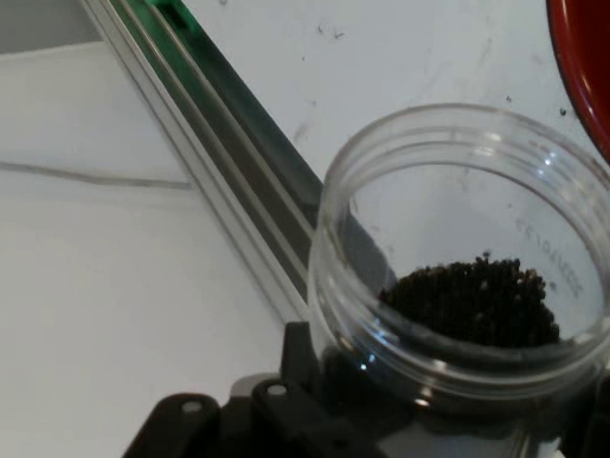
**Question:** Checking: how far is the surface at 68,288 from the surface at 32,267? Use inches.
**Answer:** About 1.6 inches.

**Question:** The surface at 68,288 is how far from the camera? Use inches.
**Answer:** About 24.7 inches.

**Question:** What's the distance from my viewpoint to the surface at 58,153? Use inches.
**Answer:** About 28.7 inches.

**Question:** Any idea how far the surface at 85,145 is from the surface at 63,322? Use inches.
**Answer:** About 8.6 inches.

